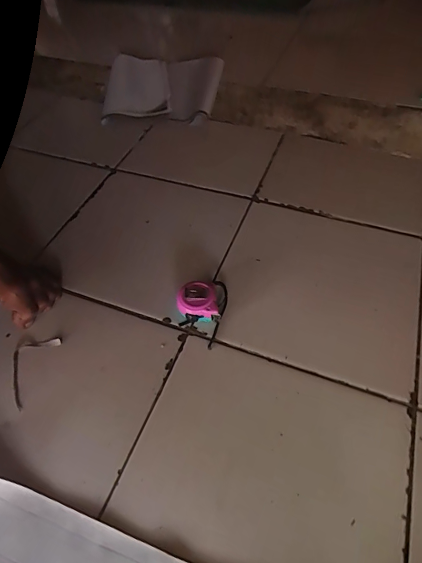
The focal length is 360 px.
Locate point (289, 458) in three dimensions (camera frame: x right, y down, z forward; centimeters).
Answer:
(8.9, 20.2, 41.6)

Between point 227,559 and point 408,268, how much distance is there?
0.46 metres

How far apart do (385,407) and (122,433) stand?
1.057ft

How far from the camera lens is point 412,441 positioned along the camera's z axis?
42.3cm

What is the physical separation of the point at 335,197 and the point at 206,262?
0.42 m

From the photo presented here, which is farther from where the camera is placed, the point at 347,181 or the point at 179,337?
the point at 347,181

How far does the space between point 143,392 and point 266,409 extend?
0.16 metres

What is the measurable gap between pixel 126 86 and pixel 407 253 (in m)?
0.77

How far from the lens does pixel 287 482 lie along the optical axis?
0.40 meters

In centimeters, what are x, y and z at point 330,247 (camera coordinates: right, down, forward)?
(19.4, -5.6, 59.4)

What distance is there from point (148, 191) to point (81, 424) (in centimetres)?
44.2

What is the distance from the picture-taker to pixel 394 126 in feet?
2.55

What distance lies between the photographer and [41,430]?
1.453 ft

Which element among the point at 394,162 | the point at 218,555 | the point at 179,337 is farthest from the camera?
the point at 394,162

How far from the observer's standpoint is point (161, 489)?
401mm

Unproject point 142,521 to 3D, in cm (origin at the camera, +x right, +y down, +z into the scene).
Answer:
(-7.2, 25.1, 38.2)

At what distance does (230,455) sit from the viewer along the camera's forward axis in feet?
1.40

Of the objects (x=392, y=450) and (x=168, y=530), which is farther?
(x=392, y=450)

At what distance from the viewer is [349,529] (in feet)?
1.22

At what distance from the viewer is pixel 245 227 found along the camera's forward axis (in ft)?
2.11

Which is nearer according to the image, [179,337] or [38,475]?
[38,475]

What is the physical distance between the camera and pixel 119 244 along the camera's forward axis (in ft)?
2.05

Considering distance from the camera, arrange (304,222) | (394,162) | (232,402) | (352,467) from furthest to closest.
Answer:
(394,162)
(304,222)
(232,402)
(352,467)
